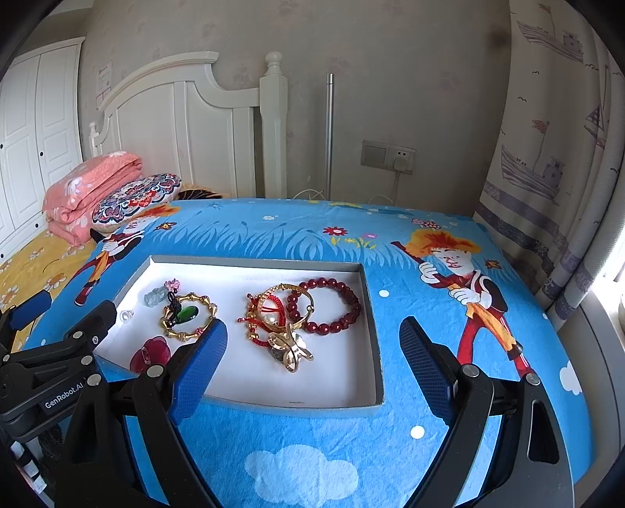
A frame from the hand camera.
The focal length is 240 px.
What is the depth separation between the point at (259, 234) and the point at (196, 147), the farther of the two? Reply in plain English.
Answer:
Roughly 44.3 centimetres.
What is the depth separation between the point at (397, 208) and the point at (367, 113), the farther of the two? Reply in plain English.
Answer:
Roughly 14.6 centimetres.
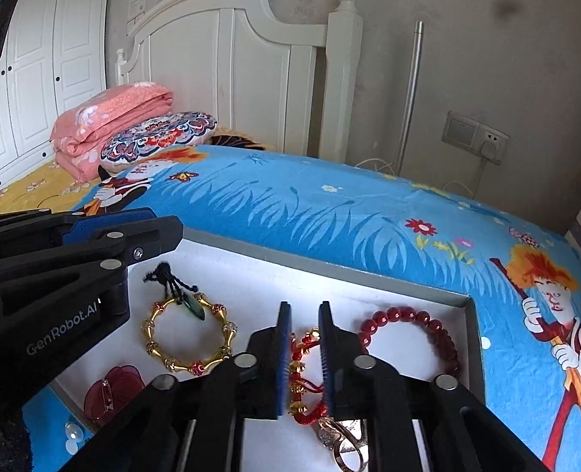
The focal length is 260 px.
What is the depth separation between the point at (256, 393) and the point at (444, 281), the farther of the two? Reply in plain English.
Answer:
Roughly 15.0 centimetres.
